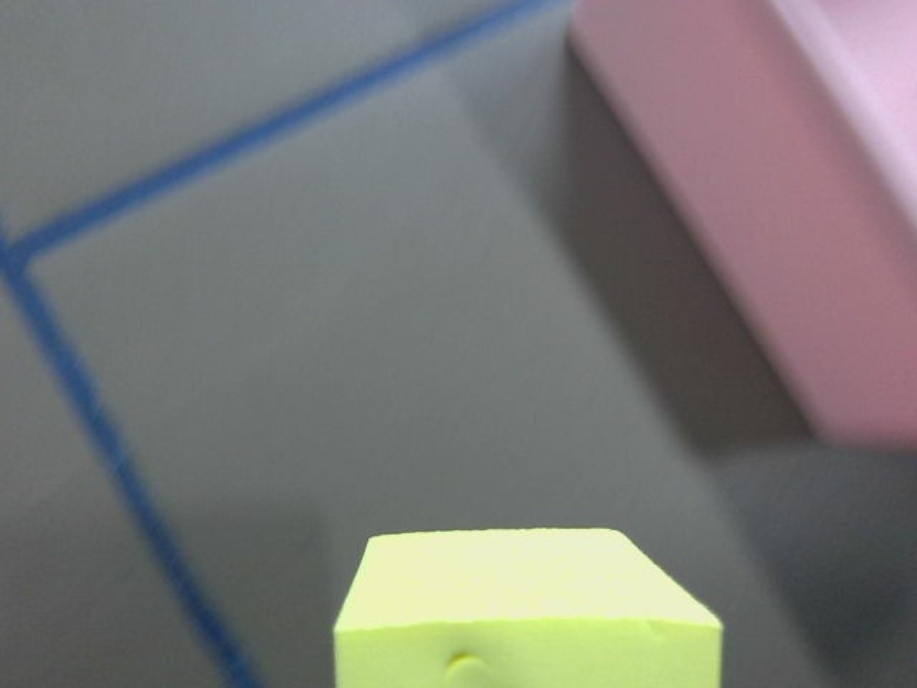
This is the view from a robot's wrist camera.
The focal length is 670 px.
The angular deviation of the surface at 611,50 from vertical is 4 deg.
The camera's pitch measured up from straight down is 16 deg.
